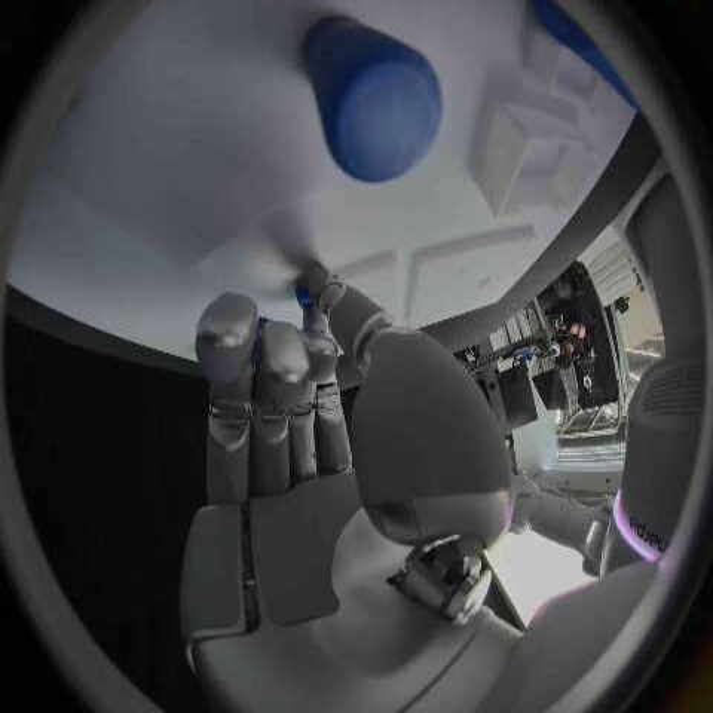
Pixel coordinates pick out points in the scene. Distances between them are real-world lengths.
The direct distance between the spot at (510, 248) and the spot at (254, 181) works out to 18.5 cm.
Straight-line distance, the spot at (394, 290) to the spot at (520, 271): 17.2 cm.
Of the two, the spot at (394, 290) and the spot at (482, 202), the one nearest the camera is the spot at (482, 202).
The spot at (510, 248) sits 13.0 cm from the camera.
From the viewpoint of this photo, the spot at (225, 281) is 10.4 cm away.
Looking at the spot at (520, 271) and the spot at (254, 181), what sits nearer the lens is the spot at (254, 181).
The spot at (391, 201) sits 8.7 cm from the camera.
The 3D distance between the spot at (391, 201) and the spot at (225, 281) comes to 10.1 cm.
